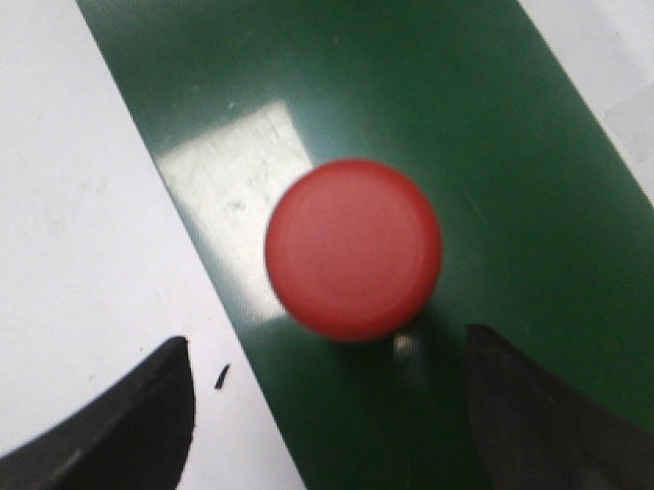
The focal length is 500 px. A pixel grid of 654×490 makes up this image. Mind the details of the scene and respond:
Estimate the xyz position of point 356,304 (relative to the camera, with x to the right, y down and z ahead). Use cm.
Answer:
(0.4, 1.0, 6.9)

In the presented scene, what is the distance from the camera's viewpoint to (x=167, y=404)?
95mm

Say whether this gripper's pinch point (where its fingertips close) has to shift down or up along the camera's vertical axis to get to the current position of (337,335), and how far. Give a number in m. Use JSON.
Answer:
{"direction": "up", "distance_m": 0.018}

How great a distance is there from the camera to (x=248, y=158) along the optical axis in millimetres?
188

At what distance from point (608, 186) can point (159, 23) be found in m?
0.178

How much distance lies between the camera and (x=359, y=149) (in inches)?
7.32

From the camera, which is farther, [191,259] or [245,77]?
[191,259]

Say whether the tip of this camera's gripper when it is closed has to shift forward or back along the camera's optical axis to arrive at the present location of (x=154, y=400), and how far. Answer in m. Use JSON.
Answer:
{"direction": "back", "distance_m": 0.026}

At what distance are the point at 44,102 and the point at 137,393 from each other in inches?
9.57

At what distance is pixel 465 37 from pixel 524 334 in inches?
4.33

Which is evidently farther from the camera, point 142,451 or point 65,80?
point 65,80

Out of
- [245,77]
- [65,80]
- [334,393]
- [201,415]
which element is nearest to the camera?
[334,393]

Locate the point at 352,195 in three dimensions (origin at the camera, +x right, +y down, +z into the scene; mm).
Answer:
(4, -5, 71)

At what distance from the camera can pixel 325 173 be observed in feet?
0.242

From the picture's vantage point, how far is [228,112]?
7.55 inches

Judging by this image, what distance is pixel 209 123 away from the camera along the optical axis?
0.191 m

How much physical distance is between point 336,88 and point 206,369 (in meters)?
0.148

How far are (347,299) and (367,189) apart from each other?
16 mm

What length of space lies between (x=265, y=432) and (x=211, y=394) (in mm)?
32

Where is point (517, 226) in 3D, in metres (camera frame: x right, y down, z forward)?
(0.068, -0.002, 0.177)

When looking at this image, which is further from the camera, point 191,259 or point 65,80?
point 65,80

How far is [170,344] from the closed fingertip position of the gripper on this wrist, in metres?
0.038

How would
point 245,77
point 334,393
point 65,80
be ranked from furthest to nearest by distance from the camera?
point 65,80 > point 245,77 > point 334,393

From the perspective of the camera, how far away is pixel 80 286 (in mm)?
257

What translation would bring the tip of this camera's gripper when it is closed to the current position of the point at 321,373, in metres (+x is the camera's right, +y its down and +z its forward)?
(-0.004, 0.017, 0.058)

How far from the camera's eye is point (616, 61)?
0.818 feet

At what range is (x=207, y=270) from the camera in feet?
0.598
